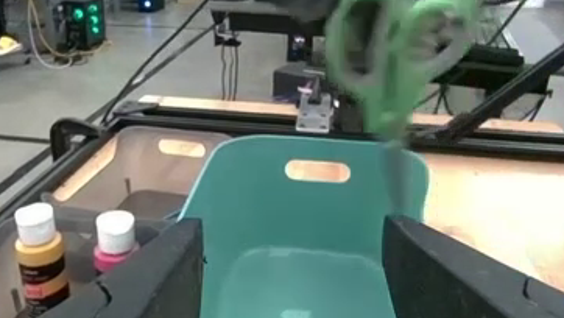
Question: Say the depth of the spot at (105, 106).
Answer: Looks like 3.253 meters.

Question: How far off is the spot at (326, 275) from whoever took this picture?
Answer: About 0.483 meters from the camera.

Question: Can you tell how far the spot at (72, 66) is from the camera?
Answer: I'd say 4.118 meters.

Question: Where along the depth axis is the spot at (53, 134), counting from the camera?
Answer: About 0.726 meters.

Question: What's the distance between the spot at (105, 106) and the spot at (204, 117)?
Answer: Roughly 2.655 meters.

Question: Please compare the spot at (204, 117) and the spot at (94, 80) and say which is nearer to the camera.
Answer: I'd say the spot at (204, 117).

